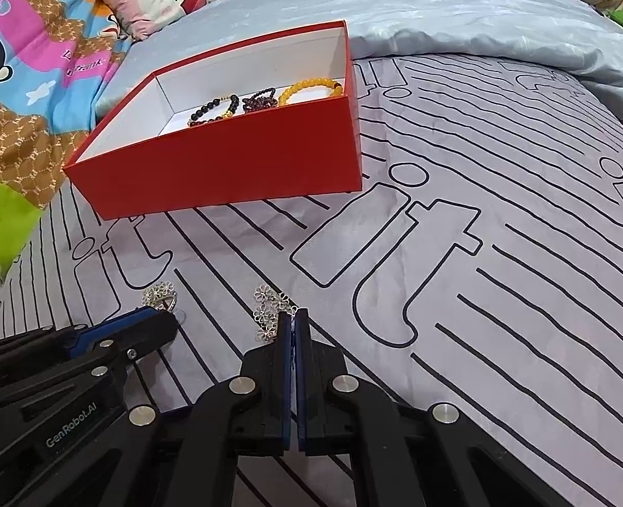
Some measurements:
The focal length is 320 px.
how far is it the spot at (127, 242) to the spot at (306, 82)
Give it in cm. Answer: approximately 23.2 cm
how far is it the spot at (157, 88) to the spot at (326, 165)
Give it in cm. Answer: approximately 27.2 cm
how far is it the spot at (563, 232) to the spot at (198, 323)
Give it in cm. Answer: approximately 22.0 cm
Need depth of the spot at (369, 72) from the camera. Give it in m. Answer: approximately 0.299 m
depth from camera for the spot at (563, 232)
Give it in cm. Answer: approximately 14.6 cm
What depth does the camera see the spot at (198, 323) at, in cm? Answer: approximately 16.8 cm
